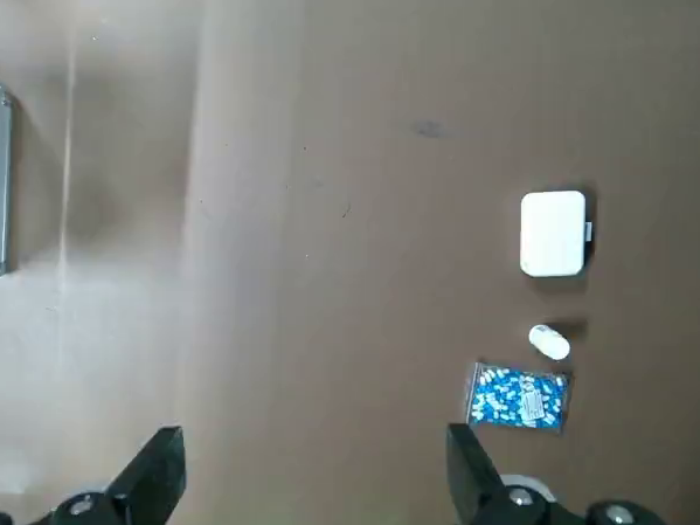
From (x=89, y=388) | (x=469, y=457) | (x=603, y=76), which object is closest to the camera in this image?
(x=469, y=457)

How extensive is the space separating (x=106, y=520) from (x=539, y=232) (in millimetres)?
587

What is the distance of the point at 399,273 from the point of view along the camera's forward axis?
0.617 meters

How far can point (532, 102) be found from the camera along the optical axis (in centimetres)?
58.6

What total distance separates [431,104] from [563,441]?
20.13 inches

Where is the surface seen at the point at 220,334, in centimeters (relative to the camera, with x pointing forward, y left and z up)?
(62.7, 18.1, -10.1)

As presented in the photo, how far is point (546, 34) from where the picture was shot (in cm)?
57.5

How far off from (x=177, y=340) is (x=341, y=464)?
0.977ft

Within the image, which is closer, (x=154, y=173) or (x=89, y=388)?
(x=154, y=173)

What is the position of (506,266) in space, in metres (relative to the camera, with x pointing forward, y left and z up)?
(0.617, -0.212, -0.005)

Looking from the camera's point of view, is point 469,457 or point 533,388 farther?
point 533,388

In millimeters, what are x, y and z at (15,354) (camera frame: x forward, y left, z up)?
(628, 475, -131)

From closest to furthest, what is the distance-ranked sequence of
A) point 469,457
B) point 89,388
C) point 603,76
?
point 469,457 < point 603,76 < point 89,388

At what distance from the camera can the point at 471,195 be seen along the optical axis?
0.603m

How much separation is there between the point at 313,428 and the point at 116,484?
0.572 metres

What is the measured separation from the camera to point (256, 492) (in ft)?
2.170

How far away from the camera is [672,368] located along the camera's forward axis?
0.640 meters

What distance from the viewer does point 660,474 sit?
2.173 ft

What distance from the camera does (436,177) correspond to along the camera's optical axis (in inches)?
23.56

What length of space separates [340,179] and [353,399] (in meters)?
0.308

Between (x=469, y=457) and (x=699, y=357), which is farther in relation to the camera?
(x=699, y=357)

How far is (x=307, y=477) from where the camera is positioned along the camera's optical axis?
658 millimetres

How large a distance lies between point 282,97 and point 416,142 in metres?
0.182
